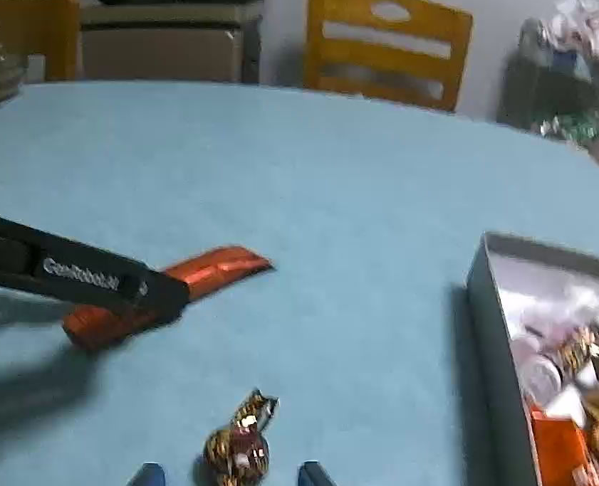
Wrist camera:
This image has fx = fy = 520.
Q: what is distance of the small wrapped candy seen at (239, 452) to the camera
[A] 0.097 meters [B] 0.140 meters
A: B
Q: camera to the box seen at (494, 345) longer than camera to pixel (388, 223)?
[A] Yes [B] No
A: B
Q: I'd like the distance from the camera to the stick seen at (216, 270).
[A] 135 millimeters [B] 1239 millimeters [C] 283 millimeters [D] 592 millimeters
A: C
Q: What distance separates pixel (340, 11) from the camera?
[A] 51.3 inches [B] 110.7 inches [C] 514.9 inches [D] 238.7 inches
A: A
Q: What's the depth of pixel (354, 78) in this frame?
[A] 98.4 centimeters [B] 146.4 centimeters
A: B
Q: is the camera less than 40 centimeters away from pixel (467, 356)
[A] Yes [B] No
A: A
